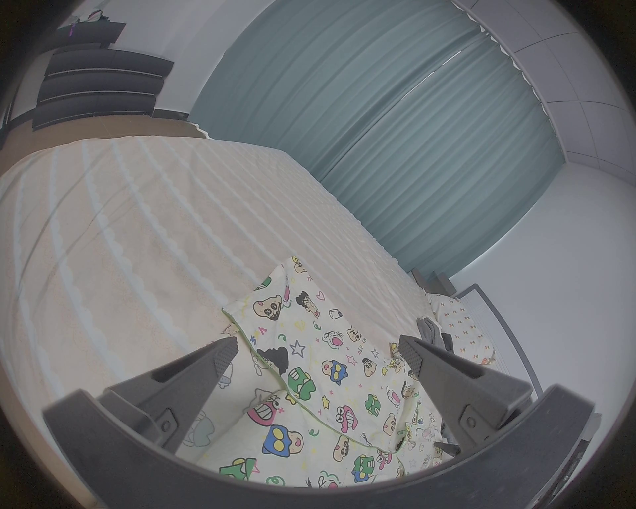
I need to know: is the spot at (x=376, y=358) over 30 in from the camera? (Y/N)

N

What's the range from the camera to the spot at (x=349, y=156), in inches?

That's 50.3 in.

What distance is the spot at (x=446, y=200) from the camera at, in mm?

Its depth is about 1261 mm.

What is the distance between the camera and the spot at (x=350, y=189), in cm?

Estimated at 140.1 cm.

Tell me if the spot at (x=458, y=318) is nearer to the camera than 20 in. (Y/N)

N

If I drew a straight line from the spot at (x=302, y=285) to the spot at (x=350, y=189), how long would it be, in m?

Straight line: 1.249 m.

